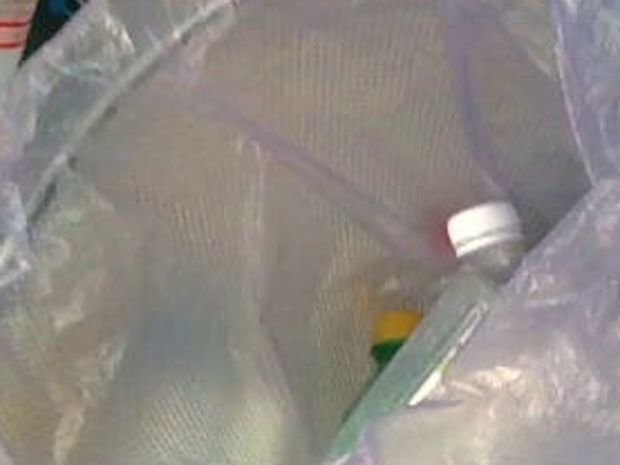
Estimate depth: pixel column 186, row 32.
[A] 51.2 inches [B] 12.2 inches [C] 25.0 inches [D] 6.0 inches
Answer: [B]
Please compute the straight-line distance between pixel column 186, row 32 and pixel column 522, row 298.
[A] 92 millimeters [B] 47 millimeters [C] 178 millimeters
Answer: [C]
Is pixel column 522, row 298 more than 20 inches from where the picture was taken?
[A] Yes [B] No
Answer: [B]
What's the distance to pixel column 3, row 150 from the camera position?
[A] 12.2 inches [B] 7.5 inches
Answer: [A]
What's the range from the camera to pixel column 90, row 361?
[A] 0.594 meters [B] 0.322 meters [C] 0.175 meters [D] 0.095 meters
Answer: [B]
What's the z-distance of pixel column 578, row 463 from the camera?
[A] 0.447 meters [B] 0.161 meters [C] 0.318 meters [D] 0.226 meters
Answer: [B]
